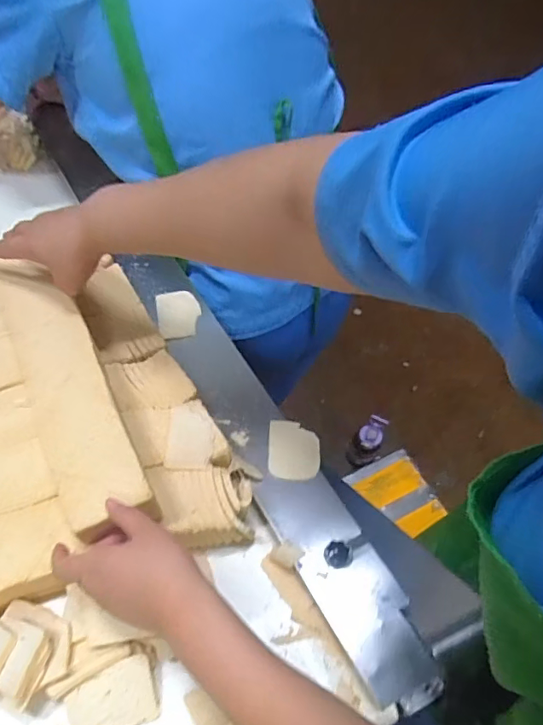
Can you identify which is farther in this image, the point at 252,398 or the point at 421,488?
the point at 421,488

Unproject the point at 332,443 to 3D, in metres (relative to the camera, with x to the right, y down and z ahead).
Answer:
(0.206, 0.304, 1.727)

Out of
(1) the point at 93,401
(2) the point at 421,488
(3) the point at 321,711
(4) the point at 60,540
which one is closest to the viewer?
(3) the point at 321,711

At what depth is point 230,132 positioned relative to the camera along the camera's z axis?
27.02 inches

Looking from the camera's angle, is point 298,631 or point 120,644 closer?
point 120,644

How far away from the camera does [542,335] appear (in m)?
0.245

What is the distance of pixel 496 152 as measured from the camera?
0.284 meters

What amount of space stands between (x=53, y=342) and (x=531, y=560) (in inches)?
19.02

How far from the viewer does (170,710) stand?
0.386 m

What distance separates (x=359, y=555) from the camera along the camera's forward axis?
1.583 feet

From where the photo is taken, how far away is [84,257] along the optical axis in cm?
49.0

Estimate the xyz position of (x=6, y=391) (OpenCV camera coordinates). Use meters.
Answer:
(-0.294, 0.040, 0.542)

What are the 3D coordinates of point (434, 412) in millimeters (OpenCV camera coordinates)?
(527, 195, 1691)

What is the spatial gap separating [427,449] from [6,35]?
1.453 m

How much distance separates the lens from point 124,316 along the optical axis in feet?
2.047

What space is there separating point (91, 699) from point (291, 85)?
73.3 cm

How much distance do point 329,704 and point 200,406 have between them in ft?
1.071

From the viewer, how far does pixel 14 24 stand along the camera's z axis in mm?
670

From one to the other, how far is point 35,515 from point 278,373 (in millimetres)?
714

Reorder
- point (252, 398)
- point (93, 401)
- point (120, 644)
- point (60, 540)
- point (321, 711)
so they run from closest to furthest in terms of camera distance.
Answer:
point (321, 711) → point (120, 644) → point (60, 540) → point (93, 401) → point (252, 398)

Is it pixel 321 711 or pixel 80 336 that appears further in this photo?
pixel 80 336

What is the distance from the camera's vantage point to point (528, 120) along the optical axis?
0.273 metres

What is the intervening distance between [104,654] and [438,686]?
0.303 meters
